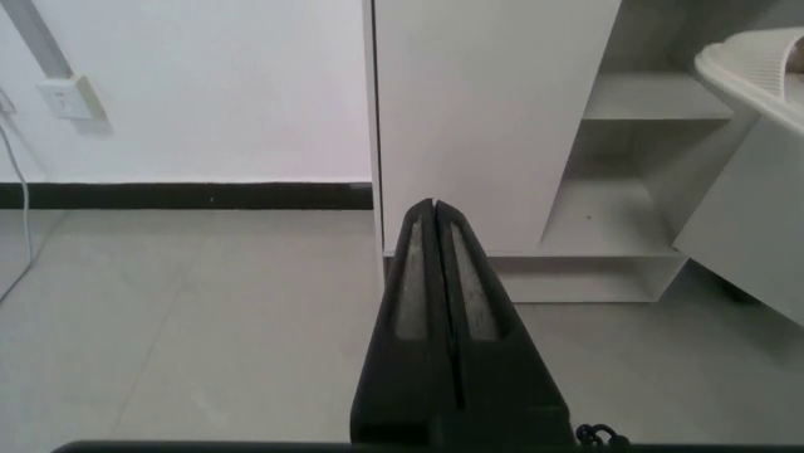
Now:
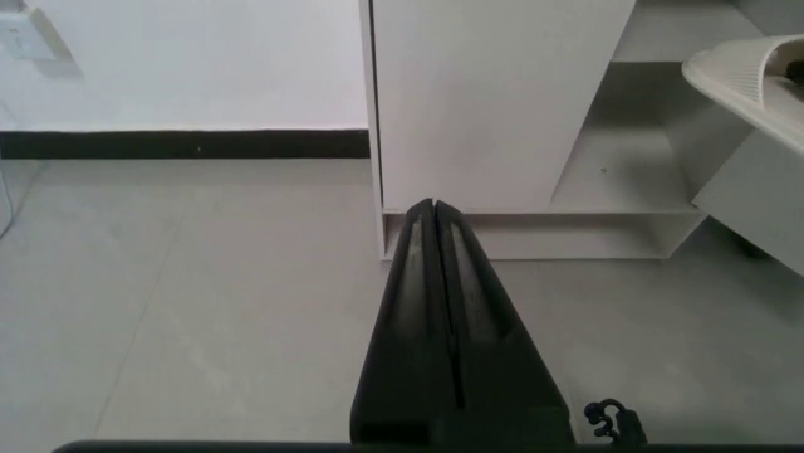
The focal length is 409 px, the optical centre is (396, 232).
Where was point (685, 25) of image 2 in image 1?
[648, 90]
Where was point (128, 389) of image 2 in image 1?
[130, 429]
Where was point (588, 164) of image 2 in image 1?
[574, 211]
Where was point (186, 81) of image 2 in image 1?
[206, 138]
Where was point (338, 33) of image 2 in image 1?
[345, 97]
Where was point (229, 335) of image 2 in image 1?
[232, 375]
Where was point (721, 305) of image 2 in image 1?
[712, 346]
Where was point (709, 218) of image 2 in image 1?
[690, 261]
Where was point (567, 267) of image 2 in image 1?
[560, 310]
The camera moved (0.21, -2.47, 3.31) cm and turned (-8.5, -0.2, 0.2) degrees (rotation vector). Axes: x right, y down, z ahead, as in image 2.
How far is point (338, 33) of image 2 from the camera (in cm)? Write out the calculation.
Same point in image 1: (345, 97)
Lens distortion: small
With the camera's turn undone = (345, 97) rotated by (8.5, 0.2, -0.2) degrees = (343, 26)
Disparity in y = 26 − 33 = -7 px, too small to triangulate
Depth ≈ 54.8 cm
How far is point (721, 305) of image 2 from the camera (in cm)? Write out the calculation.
Same point in image 1: (712, 346)
Lens distortion: too large to triangulate
Depth ≈ 55.0 cm
